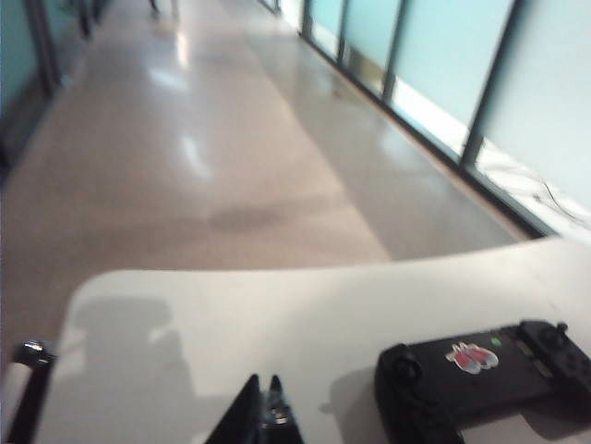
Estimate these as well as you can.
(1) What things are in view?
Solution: Table, handheld controller, hallway, glass panels
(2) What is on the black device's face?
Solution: A red and white sticker is on the black device.
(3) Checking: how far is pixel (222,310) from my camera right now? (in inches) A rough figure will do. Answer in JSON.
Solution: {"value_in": 19}
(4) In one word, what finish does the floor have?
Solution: Shiny
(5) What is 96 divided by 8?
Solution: 96 divided by 8 is 12.
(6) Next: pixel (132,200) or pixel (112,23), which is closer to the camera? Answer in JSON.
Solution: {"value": "pixel (132,200)"}
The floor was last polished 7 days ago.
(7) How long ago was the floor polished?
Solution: 7 days ago
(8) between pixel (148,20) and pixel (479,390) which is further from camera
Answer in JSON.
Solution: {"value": "pixel (148,20)"}
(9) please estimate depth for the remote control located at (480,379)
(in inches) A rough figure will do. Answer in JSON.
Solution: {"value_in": 16}
